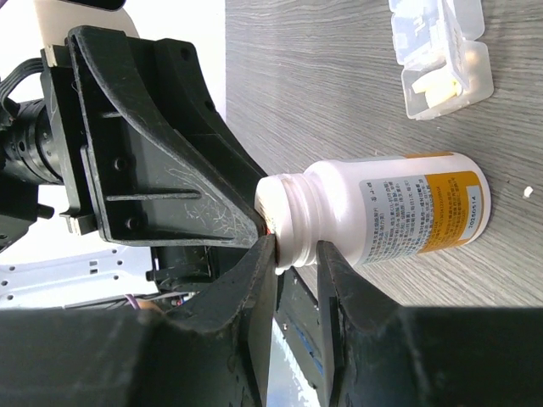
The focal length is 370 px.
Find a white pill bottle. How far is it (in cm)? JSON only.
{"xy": [397, 207], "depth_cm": 15.2}
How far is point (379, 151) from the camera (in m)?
0.253
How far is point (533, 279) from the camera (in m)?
0.160
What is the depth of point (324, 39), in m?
0.305
